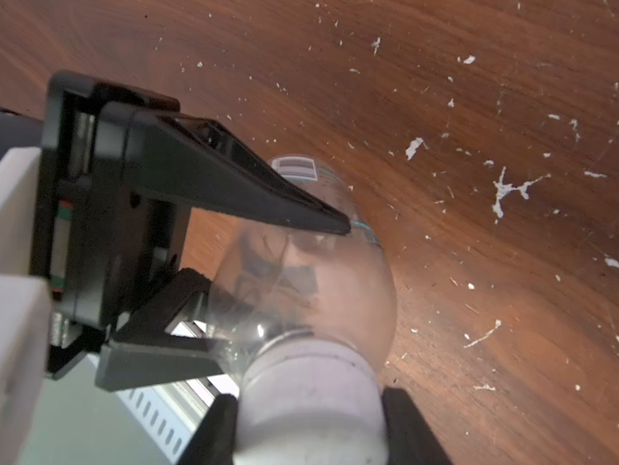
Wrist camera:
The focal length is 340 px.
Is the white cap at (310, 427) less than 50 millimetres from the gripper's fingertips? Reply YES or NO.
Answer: YES.
